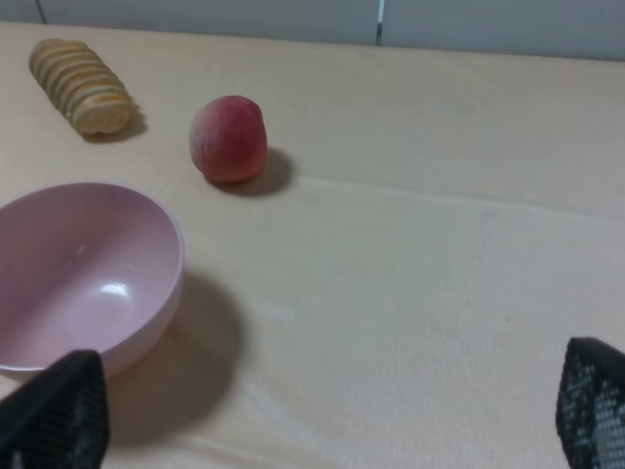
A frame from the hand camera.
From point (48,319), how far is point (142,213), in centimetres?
10.1
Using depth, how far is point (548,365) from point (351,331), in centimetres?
13.8
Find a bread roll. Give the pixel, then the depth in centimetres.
(81,85), 55.1 cm
